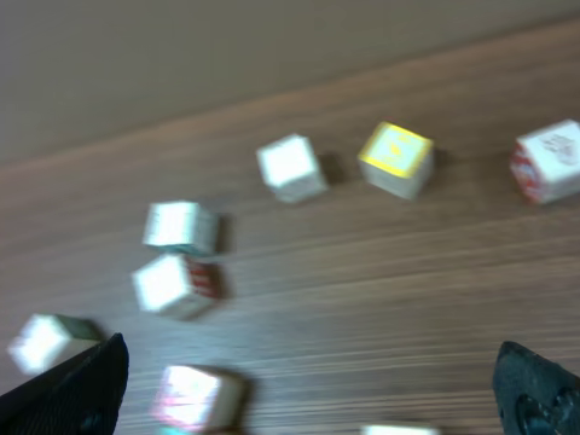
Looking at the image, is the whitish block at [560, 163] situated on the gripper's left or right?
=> right
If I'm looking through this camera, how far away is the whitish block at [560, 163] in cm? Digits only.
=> 20.6
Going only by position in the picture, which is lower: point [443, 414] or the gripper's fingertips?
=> point [443, 414]
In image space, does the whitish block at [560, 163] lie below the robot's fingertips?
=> no
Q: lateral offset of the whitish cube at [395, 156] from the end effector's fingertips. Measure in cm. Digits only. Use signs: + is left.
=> -5.0
